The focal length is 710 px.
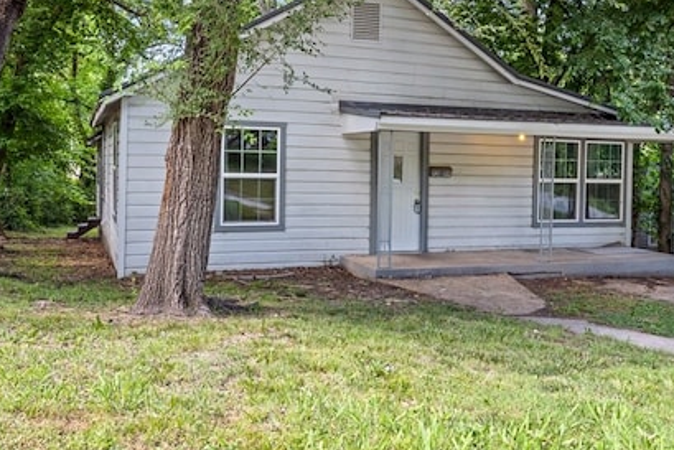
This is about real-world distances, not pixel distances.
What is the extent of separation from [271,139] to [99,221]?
8.20 metres

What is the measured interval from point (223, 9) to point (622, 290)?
7071 mm

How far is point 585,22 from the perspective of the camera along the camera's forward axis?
995 cm

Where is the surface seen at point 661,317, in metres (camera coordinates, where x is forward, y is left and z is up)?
(8.22, -3.87, -1.10)

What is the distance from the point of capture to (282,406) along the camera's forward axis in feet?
13.8

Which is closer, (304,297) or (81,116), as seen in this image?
(304,297)

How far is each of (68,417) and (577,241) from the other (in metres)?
10.9

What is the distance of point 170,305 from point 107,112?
7067mm

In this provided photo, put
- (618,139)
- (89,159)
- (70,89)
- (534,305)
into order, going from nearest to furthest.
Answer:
1. (534,305)
2. (618,139)
3. (70,89)
4. (89,159)

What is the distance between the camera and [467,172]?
486 inches

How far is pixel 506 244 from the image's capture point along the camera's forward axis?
1273 cm

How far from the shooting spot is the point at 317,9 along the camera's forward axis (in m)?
7.06

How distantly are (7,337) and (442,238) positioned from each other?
784 cm

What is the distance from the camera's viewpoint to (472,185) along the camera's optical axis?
40.7 feet

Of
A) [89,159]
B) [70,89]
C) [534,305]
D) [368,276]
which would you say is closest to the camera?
[534,305]

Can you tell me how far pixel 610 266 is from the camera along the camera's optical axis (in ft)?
38.1

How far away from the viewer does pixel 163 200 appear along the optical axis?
728cm

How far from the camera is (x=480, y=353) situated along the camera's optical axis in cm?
586

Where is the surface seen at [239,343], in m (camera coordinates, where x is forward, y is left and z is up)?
(5.81, 0.77, -0.94)

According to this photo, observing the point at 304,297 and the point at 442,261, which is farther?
the point at 442,261

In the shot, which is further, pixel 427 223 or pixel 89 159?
pixel 89 159

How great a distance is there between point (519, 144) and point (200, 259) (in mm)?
7390

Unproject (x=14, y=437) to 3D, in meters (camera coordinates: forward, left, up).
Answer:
(3.64, 1.55, -1.02)
